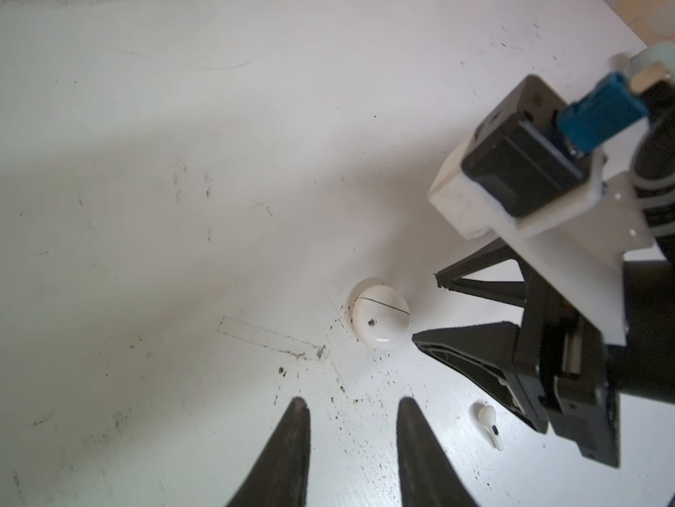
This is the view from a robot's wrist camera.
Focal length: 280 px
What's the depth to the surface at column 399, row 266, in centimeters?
Estimated at 27.0 cm.
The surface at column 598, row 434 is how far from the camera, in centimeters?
Its depth is about 10.6 cm.
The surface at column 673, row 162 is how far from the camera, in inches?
Roughly 2.9 in.
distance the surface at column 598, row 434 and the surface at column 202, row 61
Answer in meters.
I'd say 0.418 m.
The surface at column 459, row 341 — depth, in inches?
Its depth is about 5.8 in.
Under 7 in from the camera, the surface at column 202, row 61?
No
